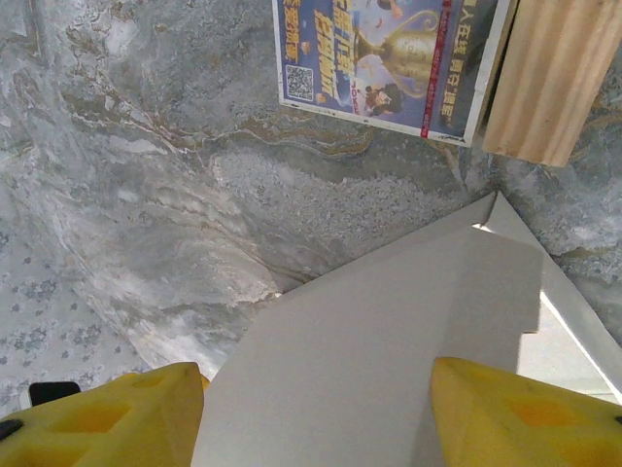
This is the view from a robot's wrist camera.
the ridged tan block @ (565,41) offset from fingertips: Right: 7.5 cm, then up: 7.6 cm, then forward: 5.7 cm.
